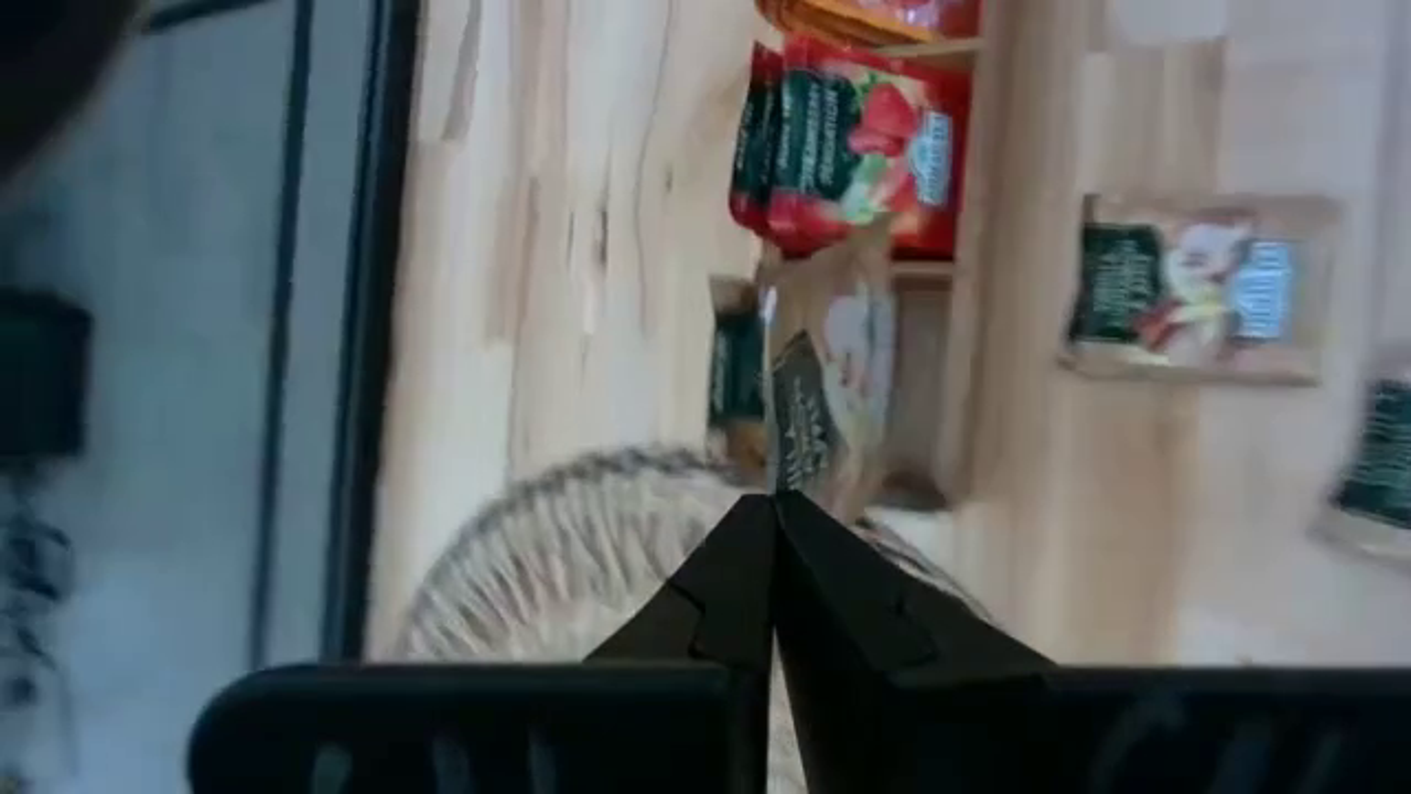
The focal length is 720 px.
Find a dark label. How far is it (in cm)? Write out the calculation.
Position in the image: (1374, 495)
Endpoints: (1373, 395), (1373, 517)
Size in the image = 517 − 395 = 122 px
True size ≈ 3.8 cm
Distance from the camera = focal length × true size ÷ size in the image = 720 × 3.8 ÷ 122 = 22.4 cm
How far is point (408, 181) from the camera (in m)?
0.42
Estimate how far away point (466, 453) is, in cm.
39.3
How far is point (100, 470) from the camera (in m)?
2.13
